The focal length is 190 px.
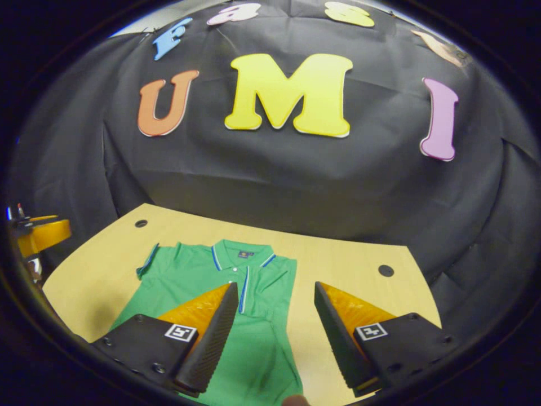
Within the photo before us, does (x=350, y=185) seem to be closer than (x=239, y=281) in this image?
No

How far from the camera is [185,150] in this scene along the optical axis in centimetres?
52.9

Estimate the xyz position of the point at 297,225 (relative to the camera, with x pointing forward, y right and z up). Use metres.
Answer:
(0.581, 0.089, -0.082)

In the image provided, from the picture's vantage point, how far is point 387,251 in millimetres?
491

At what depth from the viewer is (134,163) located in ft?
1.948

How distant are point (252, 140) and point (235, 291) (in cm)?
44.7

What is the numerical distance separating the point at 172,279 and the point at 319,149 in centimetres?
53.4

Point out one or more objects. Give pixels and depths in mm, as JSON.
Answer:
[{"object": "green shirt", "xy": [260, 331], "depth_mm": 257}, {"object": "table", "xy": [341, 265], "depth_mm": 446}]

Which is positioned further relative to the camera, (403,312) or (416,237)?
(416,237)

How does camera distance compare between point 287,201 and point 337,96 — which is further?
point 287,201

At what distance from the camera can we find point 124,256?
38.7 cm

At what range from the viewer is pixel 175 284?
0.342m

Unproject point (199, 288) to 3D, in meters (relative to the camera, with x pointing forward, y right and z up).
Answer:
(0.353, -0.168, -0.223)

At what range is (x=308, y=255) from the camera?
485mm

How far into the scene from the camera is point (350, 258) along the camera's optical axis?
470mm

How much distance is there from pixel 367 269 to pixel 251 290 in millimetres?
323

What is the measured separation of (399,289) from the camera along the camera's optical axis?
33.2 cm

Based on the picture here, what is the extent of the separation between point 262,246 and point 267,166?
10.31 inches
